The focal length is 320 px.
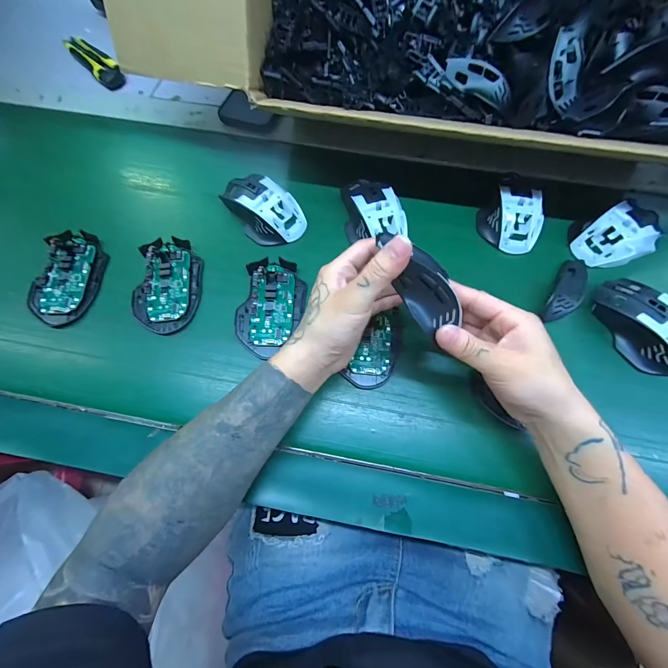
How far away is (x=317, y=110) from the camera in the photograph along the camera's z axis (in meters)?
0.320

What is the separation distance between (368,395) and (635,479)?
0.698 ft

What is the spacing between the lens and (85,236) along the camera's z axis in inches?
15.35

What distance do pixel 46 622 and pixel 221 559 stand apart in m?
0.364

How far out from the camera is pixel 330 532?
1.361 feet

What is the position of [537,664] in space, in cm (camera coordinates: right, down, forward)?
(23.4, 37.9, 36.4)

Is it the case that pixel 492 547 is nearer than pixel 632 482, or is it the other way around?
pixel 632 482

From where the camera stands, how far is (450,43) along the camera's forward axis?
358mm

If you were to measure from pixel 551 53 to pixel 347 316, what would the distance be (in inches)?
14.85

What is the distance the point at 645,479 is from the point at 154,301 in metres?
0.472

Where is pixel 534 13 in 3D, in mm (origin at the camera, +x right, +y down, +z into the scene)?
(212, -339, 336)

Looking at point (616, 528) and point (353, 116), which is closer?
point (616, 528)

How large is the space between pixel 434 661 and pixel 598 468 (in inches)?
11.11

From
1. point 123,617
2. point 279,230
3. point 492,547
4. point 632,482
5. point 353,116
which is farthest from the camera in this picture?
point 279,230

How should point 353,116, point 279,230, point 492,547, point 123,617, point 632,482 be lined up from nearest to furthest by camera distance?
point 123,617 → point 632,482 → point 492,547 → point 353,116 → point 279,230

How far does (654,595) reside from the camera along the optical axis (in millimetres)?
220

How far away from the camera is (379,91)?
1.164ft

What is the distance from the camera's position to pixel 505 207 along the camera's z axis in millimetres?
375

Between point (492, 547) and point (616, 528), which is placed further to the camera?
point (492, 547)

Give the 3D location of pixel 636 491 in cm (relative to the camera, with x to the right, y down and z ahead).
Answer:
(22.0, 11.4, 23.1)

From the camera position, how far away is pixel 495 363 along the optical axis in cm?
24.2

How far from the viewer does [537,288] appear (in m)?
0.357

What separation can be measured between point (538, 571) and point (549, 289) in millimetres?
343
